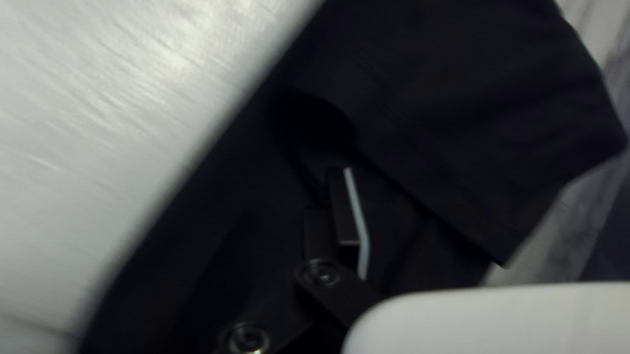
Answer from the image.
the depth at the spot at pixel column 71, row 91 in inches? Depth: 5.2 inches.
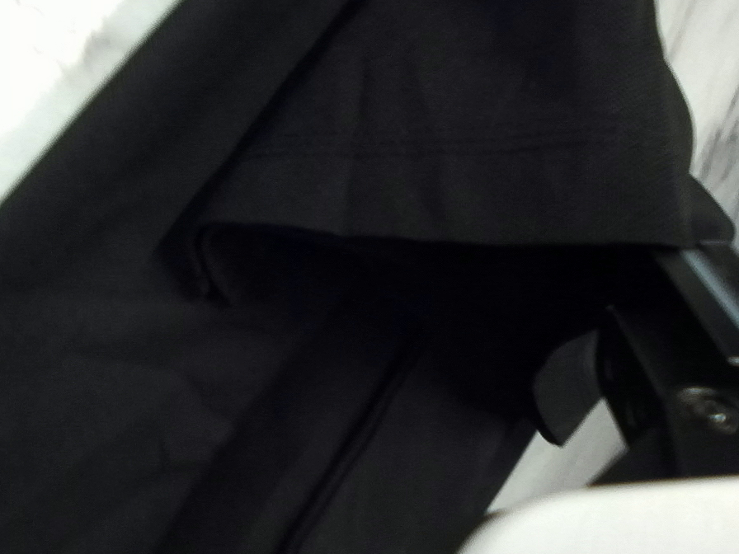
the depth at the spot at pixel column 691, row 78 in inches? Depth: 16.2 inches.
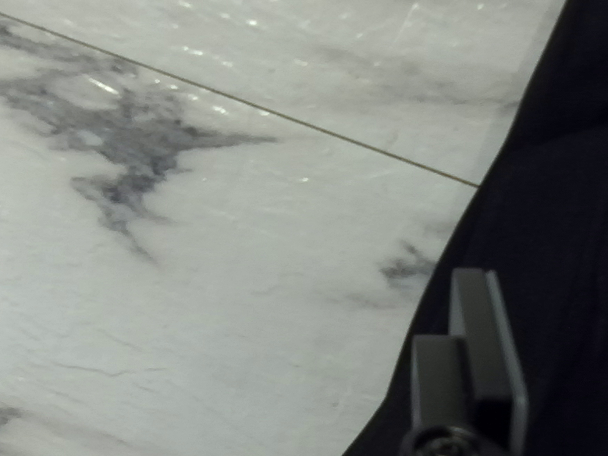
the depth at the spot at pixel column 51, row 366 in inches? Depth: 10.5 inches.
